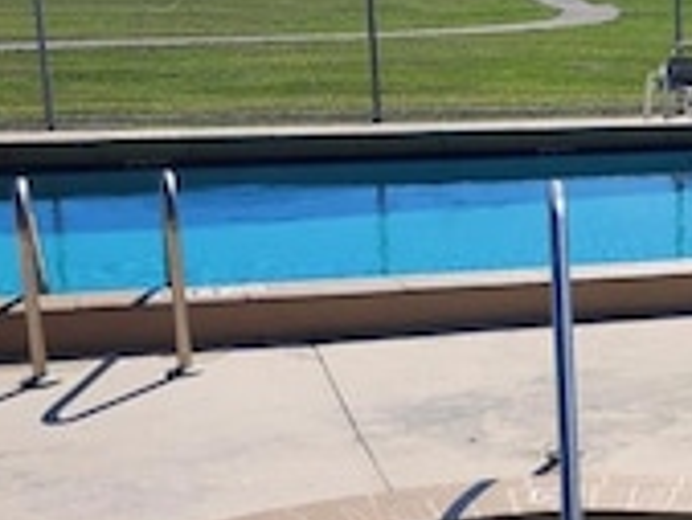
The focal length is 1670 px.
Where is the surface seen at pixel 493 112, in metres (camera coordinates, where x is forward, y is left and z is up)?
(15.48, -1.36, 1.35)

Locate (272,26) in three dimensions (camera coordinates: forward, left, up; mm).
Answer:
(29555, 1150, 3941)

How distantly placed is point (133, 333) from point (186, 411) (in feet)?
3.24

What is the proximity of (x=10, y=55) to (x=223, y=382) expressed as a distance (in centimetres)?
1874

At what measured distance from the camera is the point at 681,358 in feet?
20.4

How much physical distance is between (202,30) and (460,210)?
57.4 ft

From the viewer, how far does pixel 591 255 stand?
10.0 metres

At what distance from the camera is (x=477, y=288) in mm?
6906

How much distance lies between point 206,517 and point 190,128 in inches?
372

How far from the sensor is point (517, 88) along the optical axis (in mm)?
19064

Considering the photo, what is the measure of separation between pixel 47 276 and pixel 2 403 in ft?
12.5

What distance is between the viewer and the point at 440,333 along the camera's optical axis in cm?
687

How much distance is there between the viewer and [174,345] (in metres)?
6.72

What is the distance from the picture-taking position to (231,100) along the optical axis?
1854 centimetres

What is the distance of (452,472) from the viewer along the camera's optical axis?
4929mm

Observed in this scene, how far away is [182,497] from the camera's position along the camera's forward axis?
484cm

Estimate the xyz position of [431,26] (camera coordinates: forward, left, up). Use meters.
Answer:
(30.30, -1.57, 4.14)
